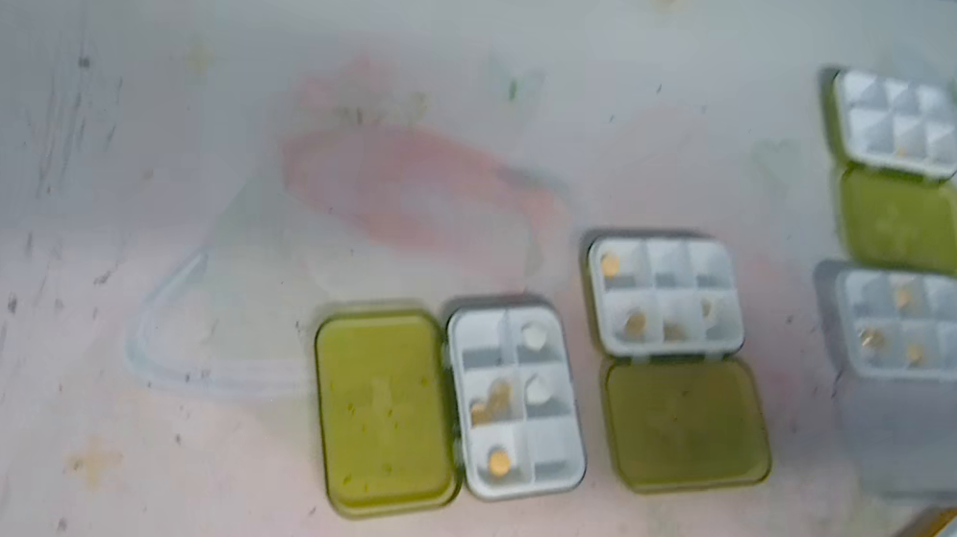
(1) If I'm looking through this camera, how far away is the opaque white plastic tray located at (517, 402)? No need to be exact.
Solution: Roughly 34 centimetres.
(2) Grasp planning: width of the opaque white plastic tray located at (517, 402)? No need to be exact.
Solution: Around 6 centimetres, I'd say.
